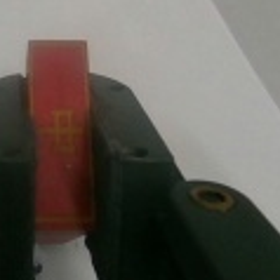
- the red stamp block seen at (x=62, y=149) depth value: 89 mm
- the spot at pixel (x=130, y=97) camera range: 97 mm
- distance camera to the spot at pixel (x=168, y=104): 144 mm
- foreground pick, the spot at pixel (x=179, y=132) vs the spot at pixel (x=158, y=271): the spot at pixel (x=158, y=271)
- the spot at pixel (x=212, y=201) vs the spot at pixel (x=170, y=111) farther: the spot at pixel (x=170, y=111)
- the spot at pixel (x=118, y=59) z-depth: 145 mm
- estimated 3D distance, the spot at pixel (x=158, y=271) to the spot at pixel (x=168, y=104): 70 mm
